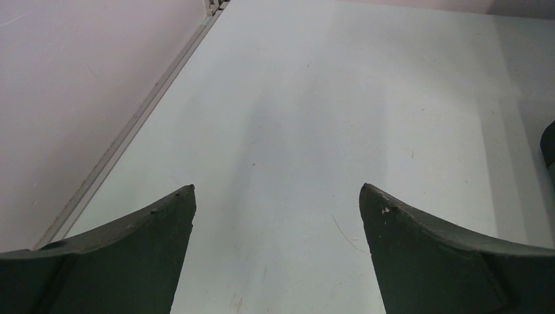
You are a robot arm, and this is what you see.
What is the depth value of the spot at pixel (x=426, y=74)? Reply in plain English. Answer: I'd say 34.7 cm.
Looking at this photo, what's the depth of the spot at pixel (x=345, y=155)? Reply in plain English. Answer: The depth is 28.6 cm.
Is the spot at pixel (x=202, y=33) nearer to the camera than the spot at pixel (x=163, y=237), or the other way round? Reply in plain English. Answer: That would be the spot at pixel (x=163, y=237).
10 cm — is the spot at pixel (x=298, y=298) closer than that to the camera? Answer: no
Please identify which of the spot at pixel (x=205, y=267) and the spot at pixel (x=179, y=153) is nearest the camera. Reply in plain English. Answer: Should be the spot at pixel (x=205, y=267).
I want to know how far the spot at pixel (x=205, y=267) is from the spot at pixel (x=179, y=153). Reply in plain English. Answer: I get 12.5 cm.
how far is it the spot at pixel (x=202, y=33) to the spot at pixel (x=426, y=74)
Reply in plain English. Answer: Somewhere around 32.3 cm.
